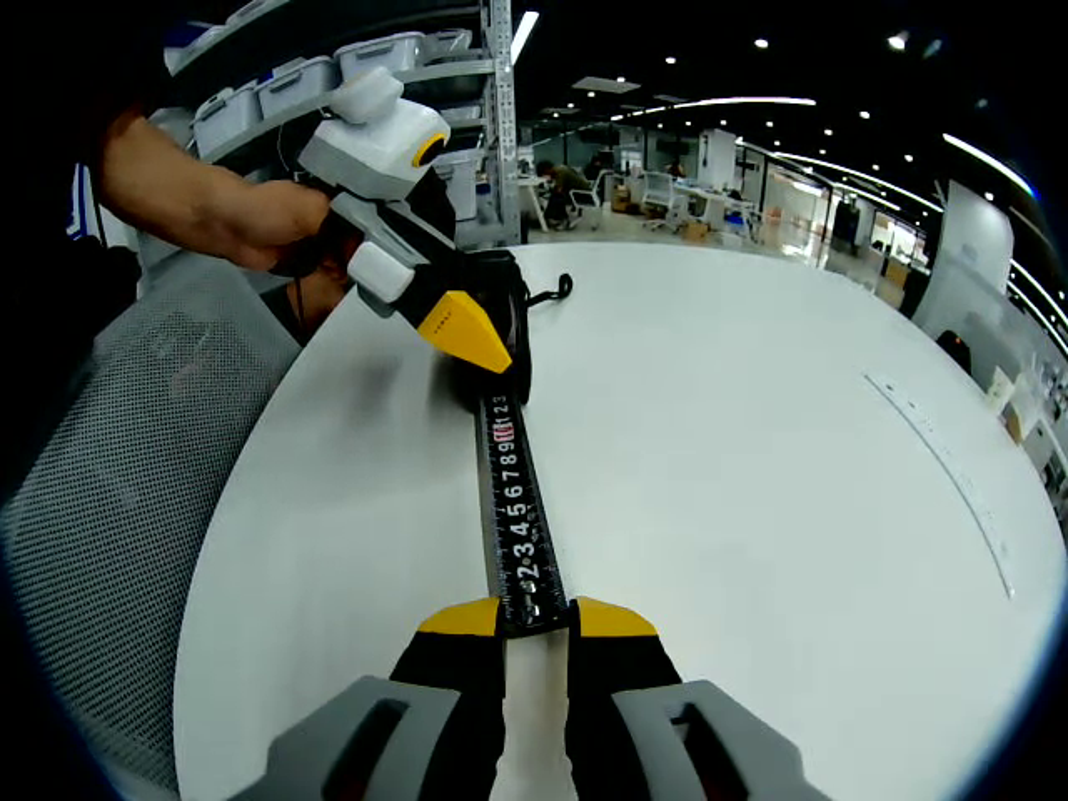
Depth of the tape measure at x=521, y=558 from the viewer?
12.3 cm
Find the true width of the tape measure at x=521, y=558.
2.4 cm
